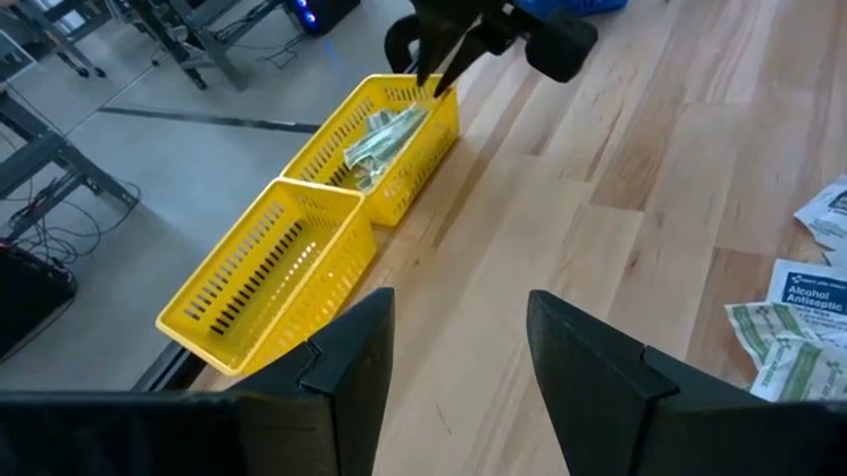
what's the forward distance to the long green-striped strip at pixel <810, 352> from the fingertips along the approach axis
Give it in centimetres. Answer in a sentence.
The long green-striped strip at pixel <810, 352> is 7.5 cm ahead.
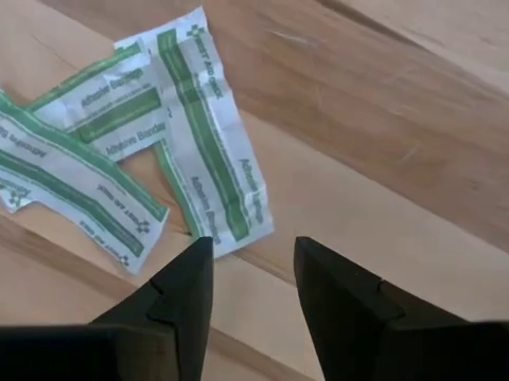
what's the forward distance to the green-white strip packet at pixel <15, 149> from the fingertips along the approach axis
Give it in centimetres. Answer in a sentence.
The green-white strip packet at pixel <15, 149> is 4.0 cm ahead.
